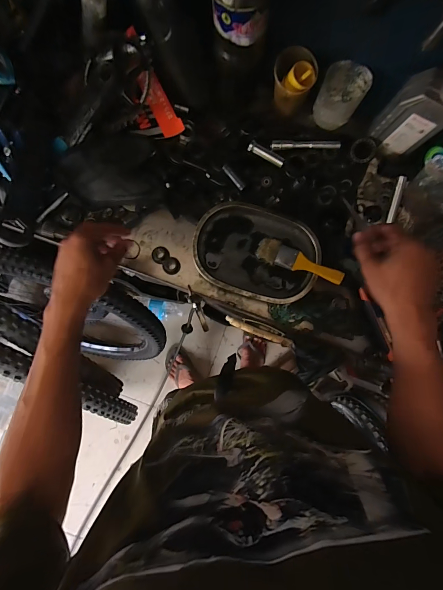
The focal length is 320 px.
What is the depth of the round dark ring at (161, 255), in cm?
57.0
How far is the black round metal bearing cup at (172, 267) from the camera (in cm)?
56.8
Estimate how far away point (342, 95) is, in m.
0.516
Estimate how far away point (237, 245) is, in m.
0.542
